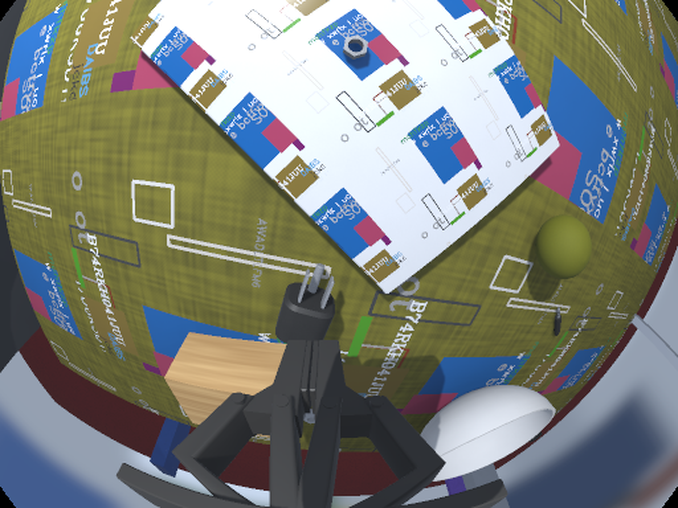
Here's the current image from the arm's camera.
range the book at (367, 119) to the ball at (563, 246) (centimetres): 13.2
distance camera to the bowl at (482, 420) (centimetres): 15.3
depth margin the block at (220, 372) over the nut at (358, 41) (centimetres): 5.5
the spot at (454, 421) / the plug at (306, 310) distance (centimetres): 16.9
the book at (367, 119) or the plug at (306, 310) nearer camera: book
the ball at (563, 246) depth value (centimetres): 11.0
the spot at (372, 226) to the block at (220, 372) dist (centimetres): 12.8
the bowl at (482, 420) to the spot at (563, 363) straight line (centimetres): 20.0
